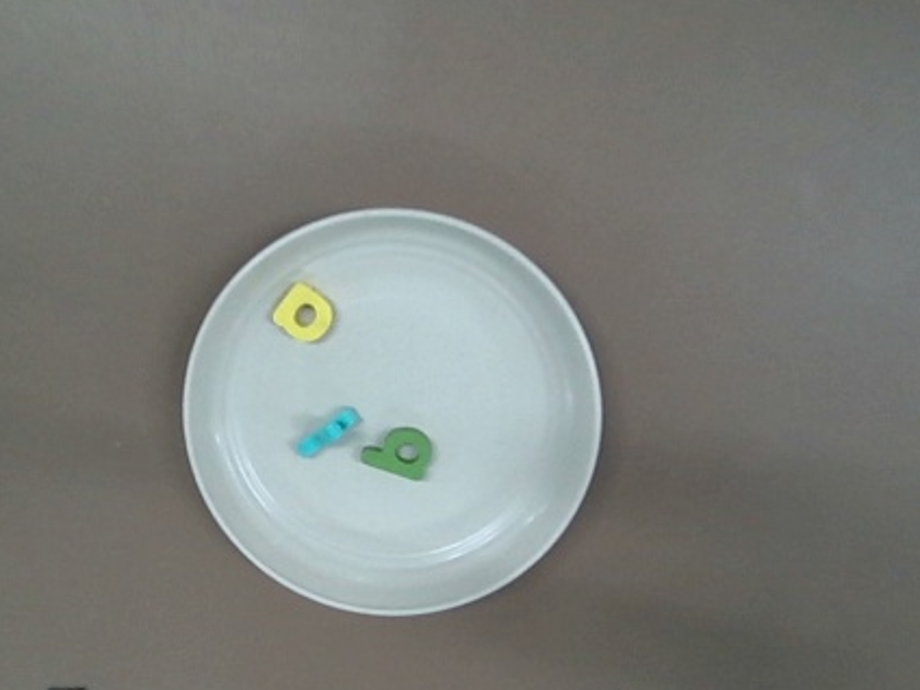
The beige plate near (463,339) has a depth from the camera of 40.8 cm.
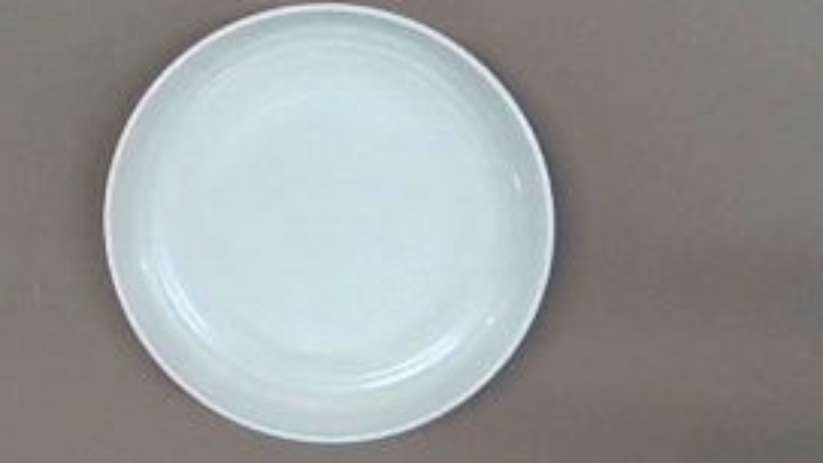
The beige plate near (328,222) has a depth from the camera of 53.6 cm.
